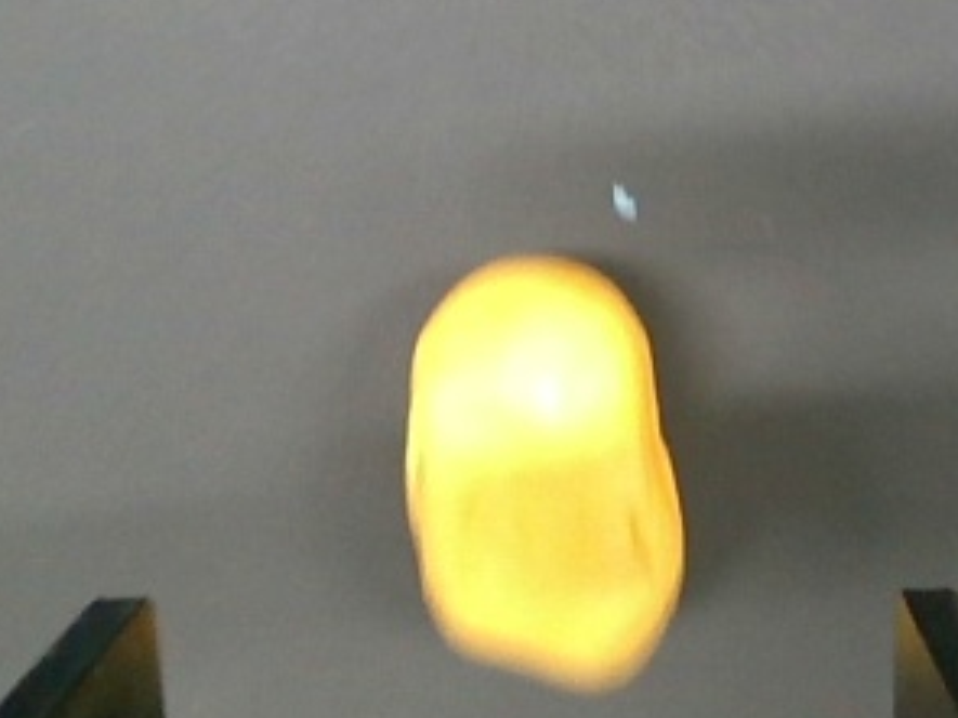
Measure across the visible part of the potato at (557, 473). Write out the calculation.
Actual size ≈ 5.8 cm
Edges: (407, 503), (672, 452)
Size in the image = √((672 − 407)² + (503 − 452)²) = 270 px
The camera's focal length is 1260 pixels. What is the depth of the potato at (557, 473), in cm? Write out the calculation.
Depth = focal length × actual size / size in the image = 1260 × 5.8 / 270 = 27.1 cm
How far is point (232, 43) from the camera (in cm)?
28.5
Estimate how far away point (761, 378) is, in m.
0.301
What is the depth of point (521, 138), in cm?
29.0
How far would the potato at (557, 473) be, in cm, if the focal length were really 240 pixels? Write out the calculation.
Depth = focal length × actual size / size in the image = 240 × 5.8 / 270 = 5.2 cm
